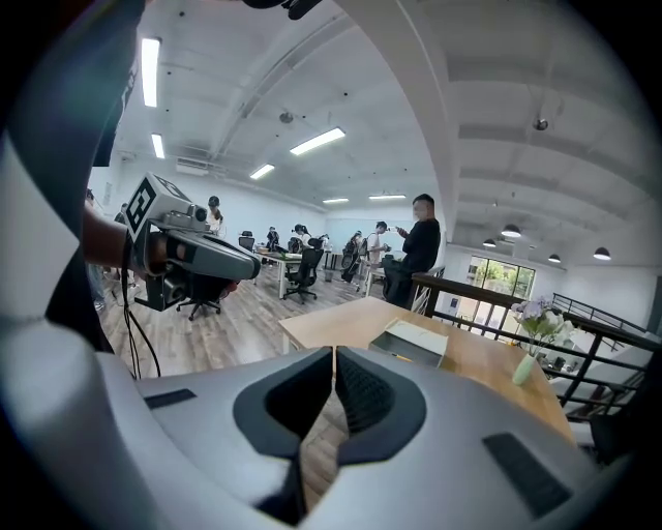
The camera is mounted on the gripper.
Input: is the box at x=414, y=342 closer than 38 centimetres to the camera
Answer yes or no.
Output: no
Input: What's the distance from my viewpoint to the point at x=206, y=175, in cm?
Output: The distance from the camera to the point at x=206, y=175 is 371.3 centimetres.
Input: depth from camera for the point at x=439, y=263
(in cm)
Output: The estimated depth of the point at x=439, y=263 from the camera is 500.3 centimetres.
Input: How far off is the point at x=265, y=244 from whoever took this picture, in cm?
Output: The estimated depth of the point at x=265, y=244 from the camera is 537.8 centimetres.
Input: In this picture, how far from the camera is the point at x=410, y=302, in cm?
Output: Measured from the camera, the point at x=410, y=302 is 107.5 centimetres away.
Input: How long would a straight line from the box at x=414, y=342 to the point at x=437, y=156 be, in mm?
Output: The actual distance between the box at x=414, y=342 and the point at x=437, y=156 is close to 1663 millimetres.
